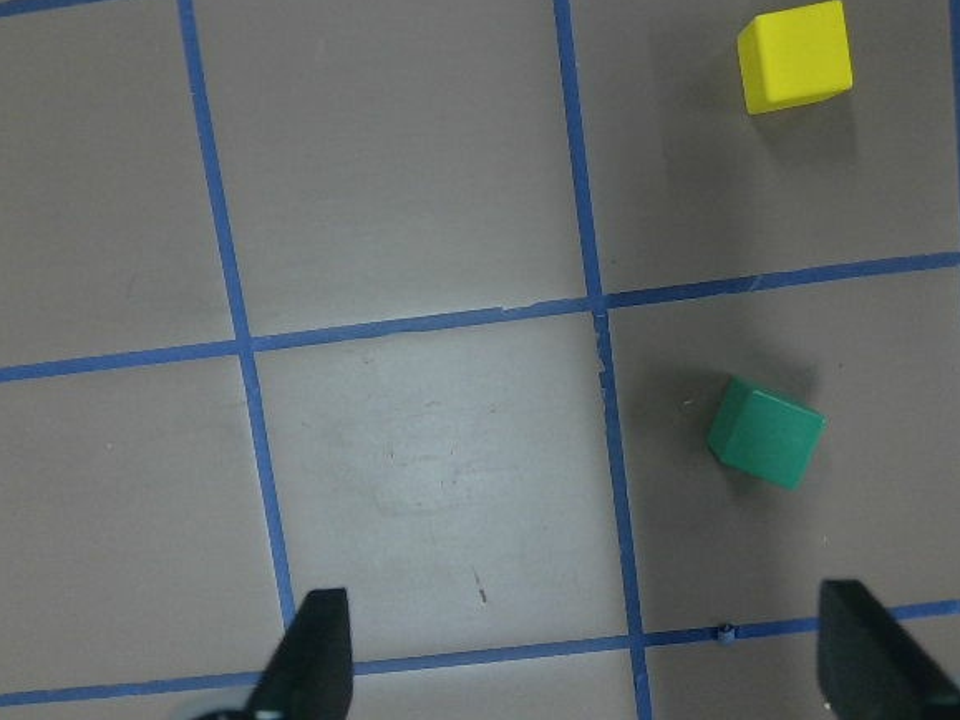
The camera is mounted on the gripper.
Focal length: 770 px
Distance from the jaw tips to the green cube located at (763,433) along the approach axis? Answer in meters. No need to be exact. Tell me briefly.
0.30 m forward.
Which direction, left or right, aligns the end effector with the green cube located at (763,433)? Answer in a sentence.
That's right.
